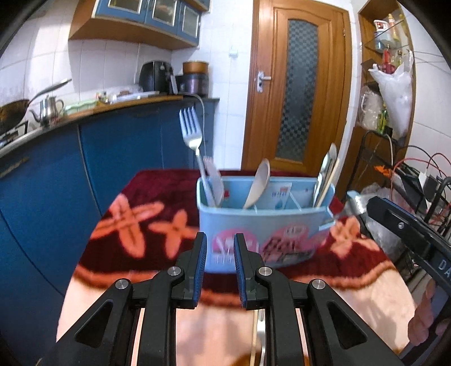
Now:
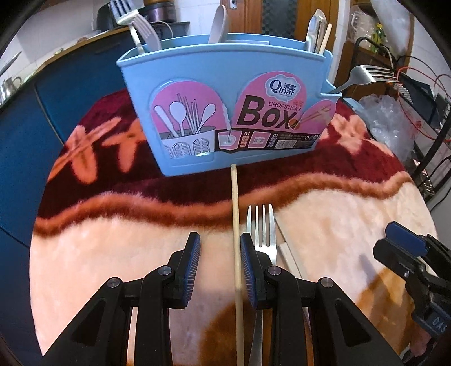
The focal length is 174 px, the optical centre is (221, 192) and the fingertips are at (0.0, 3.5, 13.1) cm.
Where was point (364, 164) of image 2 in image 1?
[349, 265]
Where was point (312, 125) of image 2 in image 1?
[310, 245]
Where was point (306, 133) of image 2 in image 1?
[305, 250]
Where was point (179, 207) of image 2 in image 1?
[216, 294]
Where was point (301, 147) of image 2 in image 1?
[301, 258]
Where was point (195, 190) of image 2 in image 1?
[228, 284]
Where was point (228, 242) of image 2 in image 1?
[247, 318]
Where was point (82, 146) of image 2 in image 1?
[128, 220]
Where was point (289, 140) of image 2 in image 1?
[293, 256]
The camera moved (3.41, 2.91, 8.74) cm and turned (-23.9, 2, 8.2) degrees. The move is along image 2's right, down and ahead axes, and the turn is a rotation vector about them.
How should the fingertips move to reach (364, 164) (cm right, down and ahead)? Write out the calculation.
Same point in image 1: (349, 265)
Lens distortion: too large to triangulate
Depth by eye ≈ 17.1 cm
Right of the camera ≈ 19.0 cm
Down from the camera ≈ -3.7 cm
Offset = (right, down, depth) − fingertips = (19.0, -3.7, 17.1) − (0.0, 3.5, 13.1) = (19.0, -7.2, 4.0) cm
Between the fingers? no
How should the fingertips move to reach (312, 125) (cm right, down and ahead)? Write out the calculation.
Same point in image 1: (310, 245)
Lens distortion: too large to triangulate
Depth by eye ≈ 14.4 cm
Right of the camera ≈ 8.9 cm
Down from the camera ≈ -6.6 cm
Offset = (right, down, depth) − fingertips = (8.9, -6.6, 14.4) − (0.0, 3.5, 13.1) = (8.9, -10.1, 1.3) cm
Between the fingers? no
